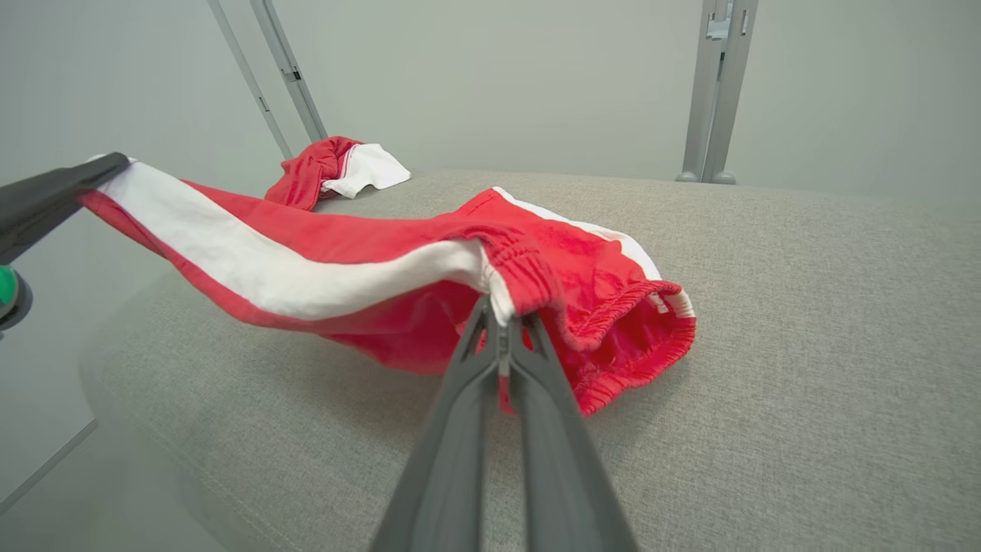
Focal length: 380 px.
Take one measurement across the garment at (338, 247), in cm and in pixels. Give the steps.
Actual span ≈ 34.0 cm
Edges: (108, 182), (688, 347)
Span in pixels = sqrt((688 - 108)^2 + (347 - 182)^2) = 603 px
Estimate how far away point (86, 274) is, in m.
0.64
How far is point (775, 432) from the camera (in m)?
0.20
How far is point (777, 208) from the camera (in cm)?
34.5
